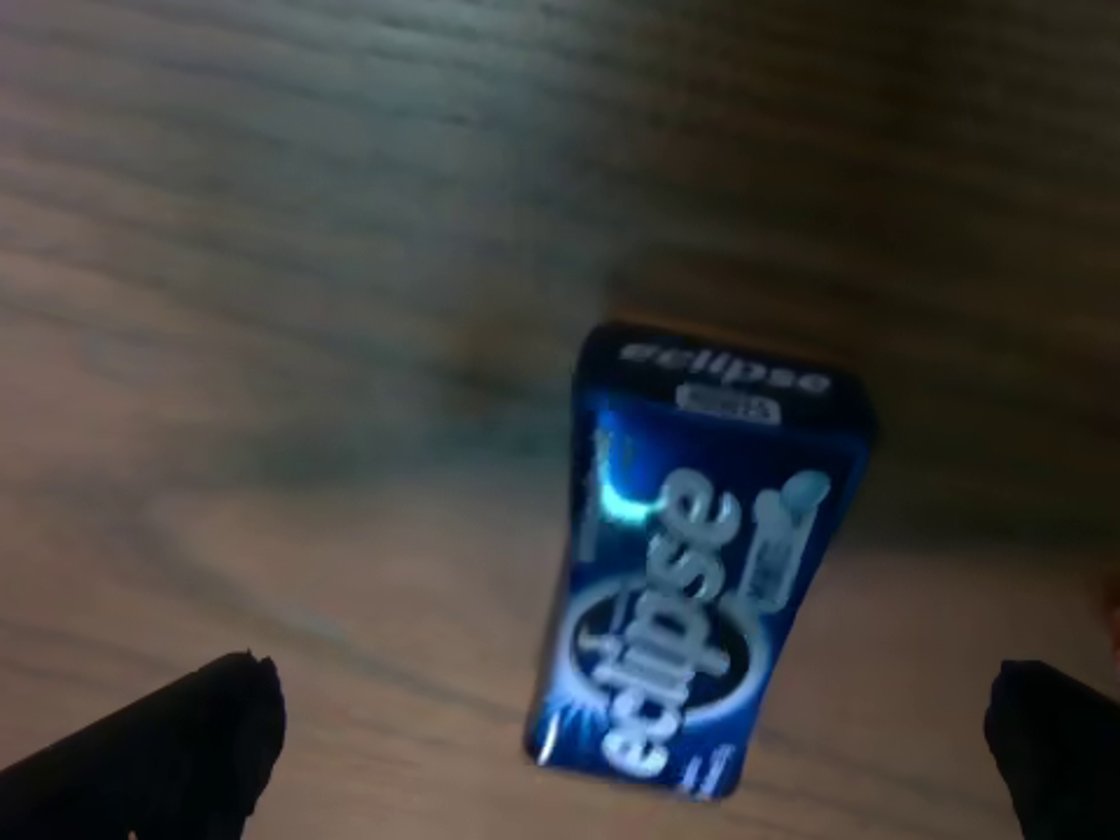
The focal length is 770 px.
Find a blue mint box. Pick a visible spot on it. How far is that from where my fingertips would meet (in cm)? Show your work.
Where the fingertips would meet: pixel (644, 662), depth ≈ 9.9 cm
Blue mint box: pixel (722, 430), depth ≈ 9.4 cm
Ahead = object depth − fingertip depth = 9.4 − 9.9 = -0.5 cm
Right of the fingertips ≈ 0.9 cm
Down from the fingertips ≈ -3.0 cm
Distance = √(ahead² + right² + down²) = √((-0.5)² + 0.9² + (-3.0)²) = 3.2 cm
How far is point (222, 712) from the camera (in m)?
0.084
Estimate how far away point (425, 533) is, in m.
0.135
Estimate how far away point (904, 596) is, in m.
0.132
